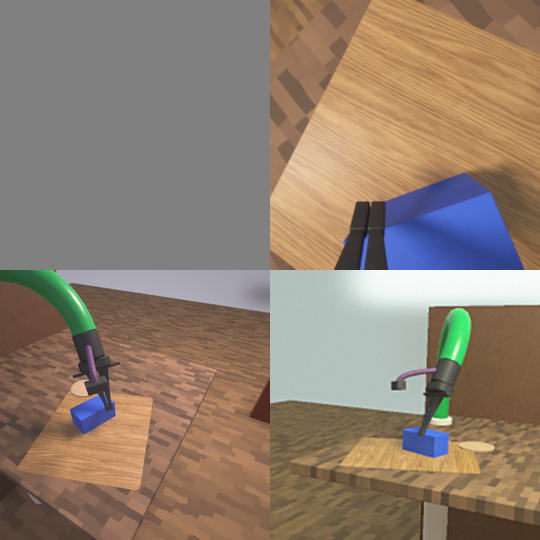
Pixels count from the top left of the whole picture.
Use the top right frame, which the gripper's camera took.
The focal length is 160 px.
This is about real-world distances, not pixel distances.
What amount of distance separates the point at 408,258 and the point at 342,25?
227mm

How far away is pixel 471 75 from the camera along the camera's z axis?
162 millimetres

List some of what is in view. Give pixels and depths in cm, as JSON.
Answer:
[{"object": "block", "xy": [447, 229], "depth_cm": 10.8}]

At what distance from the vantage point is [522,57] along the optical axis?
0.522 feet

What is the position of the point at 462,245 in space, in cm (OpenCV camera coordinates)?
(3.7, 7.3, 10.7)

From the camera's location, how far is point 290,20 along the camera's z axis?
37.44 inches

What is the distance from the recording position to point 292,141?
0.568ft

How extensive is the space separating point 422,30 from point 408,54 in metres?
0.028

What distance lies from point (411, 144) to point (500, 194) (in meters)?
0.099

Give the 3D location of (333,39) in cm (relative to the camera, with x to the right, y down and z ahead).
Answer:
(-8.0, -10.7, 17.0)

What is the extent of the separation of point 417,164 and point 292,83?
0.554ft

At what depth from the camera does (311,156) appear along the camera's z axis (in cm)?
17.1

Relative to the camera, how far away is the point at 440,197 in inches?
4.94

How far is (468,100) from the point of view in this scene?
6.38 inches

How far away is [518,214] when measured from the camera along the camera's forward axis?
0.159 metres
